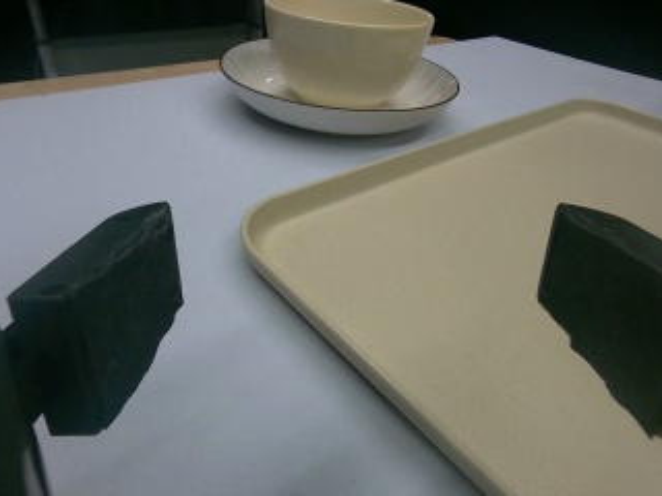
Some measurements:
Q: Less than 80cm from the camera: is that where pixel column 193, row 36 is? (yes/no)
A: No
Q: Check whether the distance from the camera to the bowl near column 348, row 48 exceeds 10cm. (yes/no)
A: Yes
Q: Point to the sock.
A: I can't spot any sock.
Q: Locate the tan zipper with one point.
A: I don't see the tan zipper anywhere in the frame.
Q: What's the camera's distance to pixel column 272, row 145? Answer in a sentence.
A: Pixel column 272, row 145 lies at roughly 29.4cm from the camera.
